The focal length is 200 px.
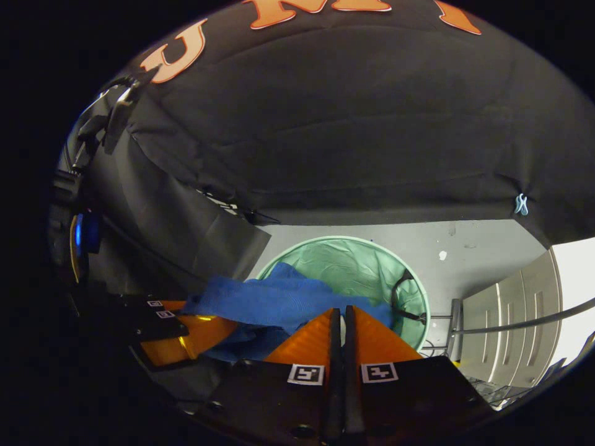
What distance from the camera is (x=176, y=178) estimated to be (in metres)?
0.798

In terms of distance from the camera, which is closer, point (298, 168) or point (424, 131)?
point (424, 131)

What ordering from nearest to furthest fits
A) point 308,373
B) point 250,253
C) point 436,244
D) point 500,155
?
point 308,373
point 500,155
point 436,244
point 250,253

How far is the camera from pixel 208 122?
0.603m

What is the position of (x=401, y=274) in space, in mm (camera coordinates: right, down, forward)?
(238, 136, 402)

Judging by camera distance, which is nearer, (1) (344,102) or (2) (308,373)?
(2) (308,373)

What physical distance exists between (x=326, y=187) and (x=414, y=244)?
590 millimetres

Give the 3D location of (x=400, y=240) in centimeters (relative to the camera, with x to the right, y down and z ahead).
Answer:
(55.4, 10.5, 97.9)

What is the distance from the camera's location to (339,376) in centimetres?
6.0

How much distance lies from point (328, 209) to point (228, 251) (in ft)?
2.005

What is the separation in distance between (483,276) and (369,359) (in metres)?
1.090

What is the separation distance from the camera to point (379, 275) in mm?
516

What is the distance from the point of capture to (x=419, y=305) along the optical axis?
1.113ft

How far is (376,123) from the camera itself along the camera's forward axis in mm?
531

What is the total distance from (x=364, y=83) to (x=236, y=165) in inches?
23.69

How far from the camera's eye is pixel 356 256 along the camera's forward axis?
0.528 metres

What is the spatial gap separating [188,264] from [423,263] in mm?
1197

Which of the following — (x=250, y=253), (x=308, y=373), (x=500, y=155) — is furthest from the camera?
(x=250, y=253)

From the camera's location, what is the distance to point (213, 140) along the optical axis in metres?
0.681

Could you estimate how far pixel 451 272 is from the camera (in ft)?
2.477

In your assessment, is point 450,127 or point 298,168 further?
point 298,168

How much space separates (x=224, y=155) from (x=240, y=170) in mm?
108

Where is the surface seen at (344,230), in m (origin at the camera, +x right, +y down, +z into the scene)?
(0.271, 0.051, 1.122)
